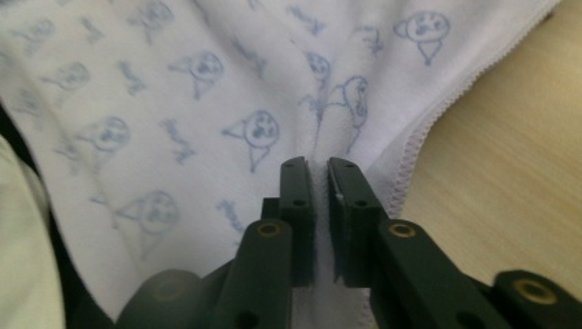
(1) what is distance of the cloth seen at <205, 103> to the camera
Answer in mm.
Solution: About 139 millimeters.
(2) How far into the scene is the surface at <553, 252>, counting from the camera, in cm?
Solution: About 10.8 centimeters.
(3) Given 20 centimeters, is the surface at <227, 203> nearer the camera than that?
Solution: Yes.
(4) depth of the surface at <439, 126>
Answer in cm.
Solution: About 12.7 centimeters.
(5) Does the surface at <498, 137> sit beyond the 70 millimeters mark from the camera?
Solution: Yes.
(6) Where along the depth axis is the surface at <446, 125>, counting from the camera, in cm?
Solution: About 13.0 centimeters.
